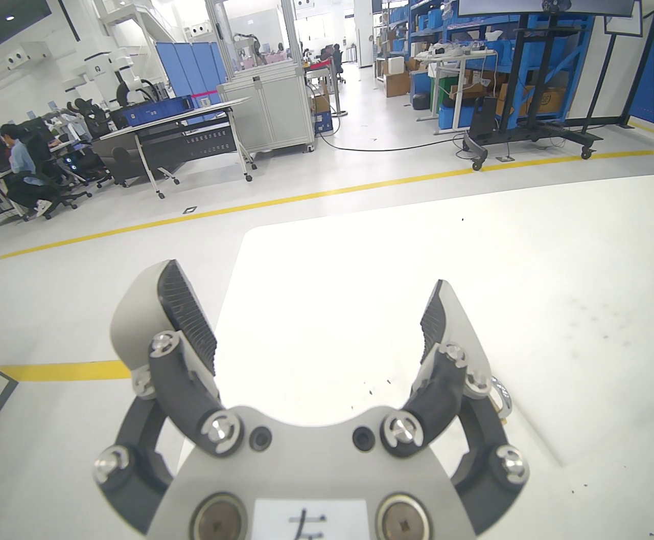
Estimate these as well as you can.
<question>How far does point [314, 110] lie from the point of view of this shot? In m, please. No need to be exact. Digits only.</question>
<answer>3.6</answer>
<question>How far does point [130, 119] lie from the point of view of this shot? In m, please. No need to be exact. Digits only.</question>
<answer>2.2</answer>
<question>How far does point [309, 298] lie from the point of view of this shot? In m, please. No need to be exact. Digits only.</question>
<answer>0.4</answer>
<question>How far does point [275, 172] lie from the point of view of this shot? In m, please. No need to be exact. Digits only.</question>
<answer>2.6</answer>
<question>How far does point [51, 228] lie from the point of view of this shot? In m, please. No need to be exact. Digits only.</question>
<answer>2.6</answer>
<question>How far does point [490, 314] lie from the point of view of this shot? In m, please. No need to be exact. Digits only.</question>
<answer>0.3</answer>
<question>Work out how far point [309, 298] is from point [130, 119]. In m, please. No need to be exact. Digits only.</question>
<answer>3.0</answer>
